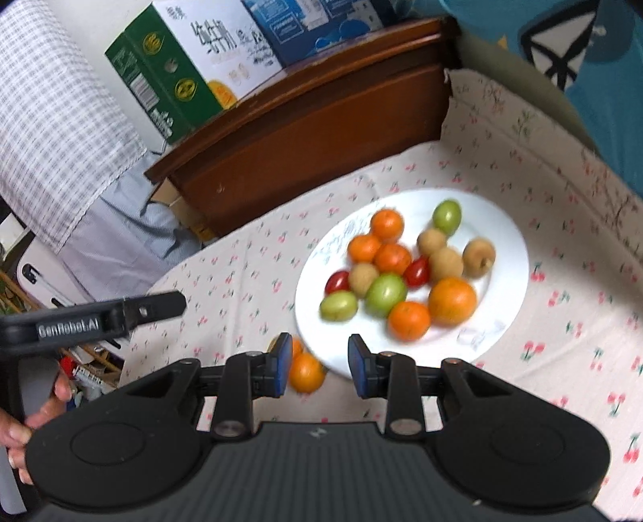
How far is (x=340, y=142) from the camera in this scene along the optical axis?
382 millimetres

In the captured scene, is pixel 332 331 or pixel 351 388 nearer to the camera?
pixel 351 388

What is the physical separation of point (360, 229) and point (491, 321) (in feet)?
0.555

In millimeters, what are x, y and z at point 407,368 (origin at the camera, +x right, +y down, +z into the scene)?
(28, 30, 87)

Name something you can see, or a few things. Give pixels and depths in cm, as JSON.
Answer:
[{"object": "white plate", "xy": [506, 237], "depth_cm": 20.9}, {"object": "largest", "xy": [451, 301], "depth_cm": 18.2}]

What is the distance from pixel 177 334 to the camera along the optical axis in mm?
361

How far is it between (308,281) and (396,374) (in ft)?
0.682

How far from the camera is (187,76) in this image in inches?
11.74

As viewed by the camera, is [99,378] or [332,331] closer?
[332,331]

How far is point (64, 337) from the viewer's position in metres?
0.111

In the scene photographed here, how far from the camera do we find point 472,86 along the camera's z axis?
25.3cm

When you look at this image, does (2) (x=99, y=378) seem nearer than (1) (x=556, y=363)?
No

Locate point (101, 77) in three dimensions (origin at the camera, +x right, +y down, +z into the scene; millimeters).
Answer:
(-625, -557, 554)

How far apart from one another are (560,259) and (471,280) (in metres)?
0.082

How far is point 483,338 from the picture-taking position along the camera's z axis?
170 mm

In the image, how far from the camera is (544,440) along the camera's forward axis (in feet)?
0.137

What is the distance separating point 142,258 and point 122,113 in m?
0.423

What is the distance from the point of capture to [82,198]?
49.7cm
